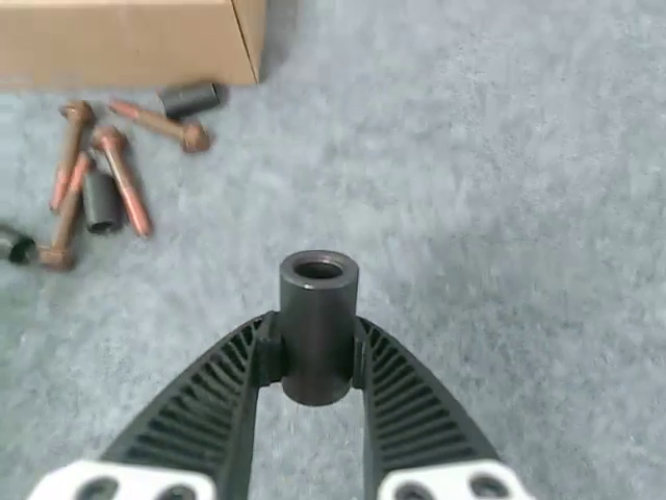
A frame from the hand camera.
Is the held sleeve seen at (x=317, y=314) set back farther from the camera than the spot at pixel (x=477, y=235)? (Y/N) N
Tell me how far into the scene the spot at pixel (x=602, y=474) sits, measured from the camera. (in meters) The spot at pixel (x=602, y=474) appears at a camera distance of 0.224 meters.
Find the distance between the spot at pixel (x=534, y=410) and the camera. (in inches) The camera sees the spot at pixel (x=534, y=410) at a depth of 9.3 inches.
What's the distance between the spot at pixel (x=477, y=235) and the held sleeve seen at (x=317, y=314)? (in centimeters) The spot at pixel (x=477, y=235) and the held sleeve seen at (x=317, y=314) are 18.1 centimeters apart.
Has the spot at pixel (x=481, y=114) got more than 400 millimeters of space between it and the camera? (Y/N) N
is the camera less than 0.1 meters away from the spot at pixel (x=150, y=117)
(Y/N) N
